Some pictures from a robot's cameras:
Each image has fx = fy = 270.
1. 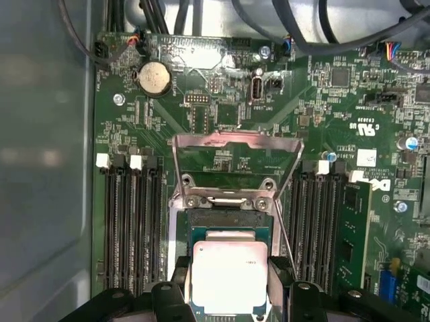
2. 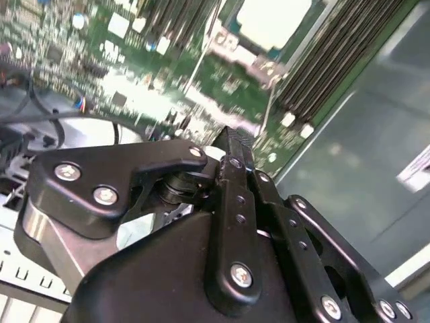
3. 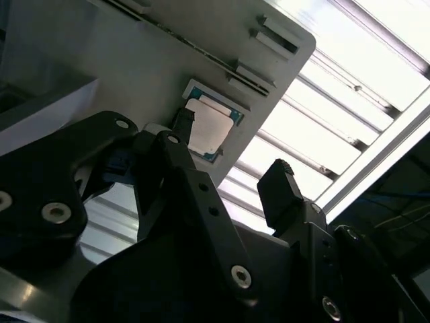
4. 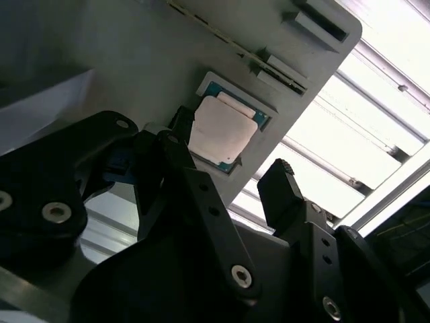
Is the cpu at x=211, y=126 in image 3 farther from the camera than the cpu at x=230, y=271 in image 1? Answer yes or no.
Yes.
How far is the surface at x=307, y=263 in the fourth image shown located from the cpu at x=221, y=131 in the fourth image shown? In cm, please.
12 centimetres.
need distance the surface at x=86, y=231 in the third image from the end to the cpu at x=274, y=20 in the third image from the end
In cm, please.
19 centimetres.
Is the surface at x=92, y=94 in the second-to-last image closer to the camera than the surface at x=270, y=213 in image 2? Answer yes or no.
No.
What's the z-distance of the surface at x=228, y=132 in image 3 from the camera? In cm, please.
23 centimetres.
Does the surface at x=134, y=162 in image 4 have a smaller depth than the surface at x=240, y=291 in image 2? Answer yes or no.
No.
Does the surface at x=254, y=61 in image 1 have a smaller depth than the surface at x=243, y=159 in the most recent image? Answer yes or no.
Yes.
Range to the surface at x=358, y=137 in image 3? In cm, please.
25 centimetres.
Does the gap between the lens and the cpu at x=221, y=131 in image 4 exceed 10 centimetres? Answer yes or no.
Yes.
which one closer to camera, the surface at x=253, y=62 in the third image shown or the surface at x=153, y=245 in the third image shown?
The surface at x=153, y=245 in the third image shown.
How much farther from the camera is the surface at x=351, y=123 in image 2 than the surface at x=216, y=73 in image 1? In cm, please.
3 centimetres.
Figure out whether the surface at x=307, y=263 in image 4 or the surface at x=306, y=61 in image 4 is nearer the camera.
The surface at x=307, y=263 in image 4.
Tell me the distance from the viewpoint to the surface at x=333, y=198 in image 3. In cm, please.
29 centimetres.
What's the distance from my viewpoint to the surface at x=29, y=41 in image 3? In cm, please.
21 centimetres.
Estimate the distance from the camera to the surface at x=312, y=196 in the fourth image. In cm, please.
24 centimetres.
